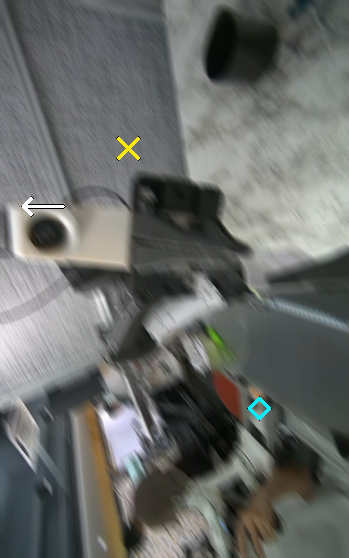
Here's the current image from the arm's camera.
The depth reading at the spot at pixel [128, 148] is 66 cm.
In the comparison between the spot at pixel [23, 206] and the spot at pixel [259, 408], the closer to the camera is the spot at pixel [23, 206].
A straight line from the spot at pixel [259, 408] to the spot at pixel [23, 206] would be 96 cm long.
